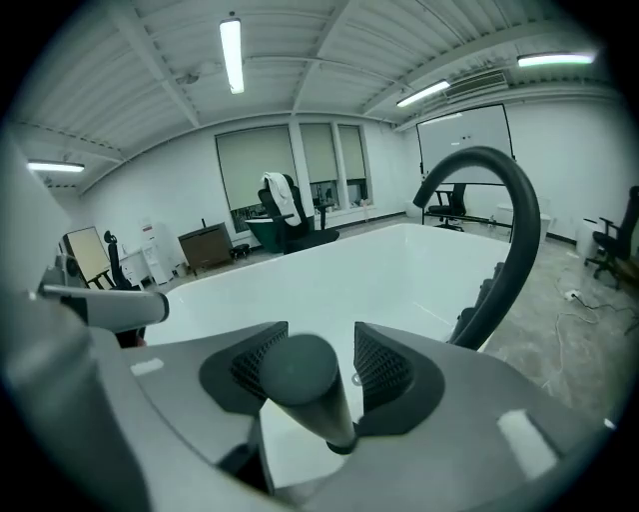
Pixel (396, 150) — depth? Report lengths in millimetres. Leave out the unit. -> 3621
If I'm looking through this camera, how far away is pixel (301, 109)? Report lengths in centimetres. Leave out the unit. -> 247.5
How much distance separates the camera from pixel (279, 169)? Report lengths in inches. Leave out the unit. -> 118.4
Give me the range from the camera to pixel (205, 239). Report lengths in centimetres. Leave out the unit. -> 223.5
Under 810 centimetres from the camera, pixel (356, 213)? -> yes
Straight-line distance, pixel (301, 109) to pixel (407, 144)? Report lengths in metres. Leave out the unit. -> 3.144
